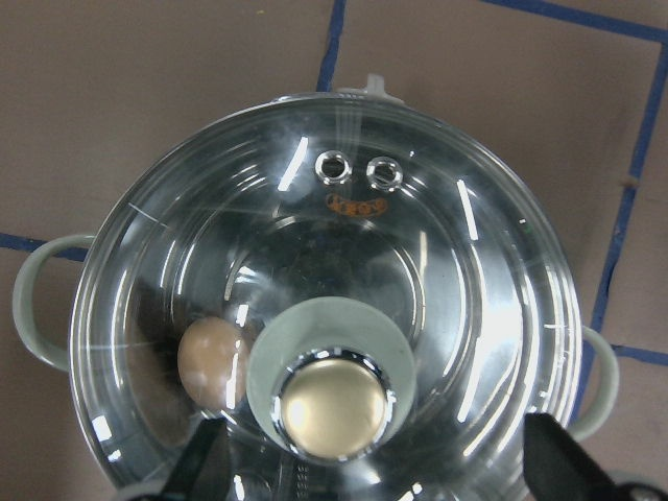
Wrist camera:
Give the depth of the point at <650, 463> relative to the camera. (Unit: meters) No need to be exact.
0.38 m
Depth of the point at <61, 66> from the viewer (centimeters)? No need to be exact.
33 cm
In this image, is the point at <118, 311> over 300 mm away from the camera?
no
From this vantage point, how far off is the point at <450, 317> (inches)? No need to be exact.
12 in
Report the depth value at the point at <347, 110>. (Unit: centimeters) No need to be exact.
23 cm
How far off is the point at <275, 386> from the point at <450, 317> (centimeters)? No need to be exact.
15 cm
